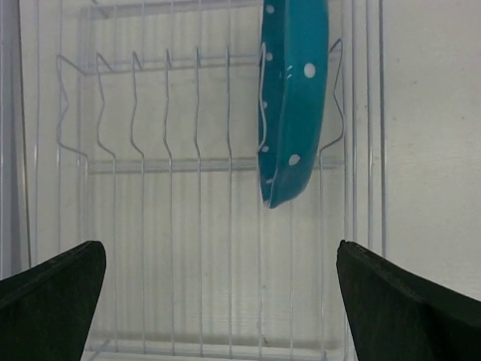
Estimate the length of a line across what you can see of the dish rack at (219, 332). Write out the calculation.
Real size ~ 38.2 cm
Opposite edges: (27, 200), (382, 200)
Size in the image = 382 - 27 = 355 px
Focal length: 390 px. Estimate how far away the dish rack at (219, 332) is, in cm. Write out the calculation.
Distance from the camera = focal length * real size / size in the image = 390 * 38.2 / 355 = 42.0 cm
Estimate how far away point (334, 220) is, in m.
0.385
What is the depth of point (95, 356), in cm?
42.1
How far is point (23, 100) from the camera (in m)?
0.435
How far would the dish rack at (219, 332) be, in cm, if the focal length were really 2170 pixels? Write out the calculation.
Distance from the camera = focal length * real size / size in the image = 2170 * 38.2 / 355 = 233.5 cm
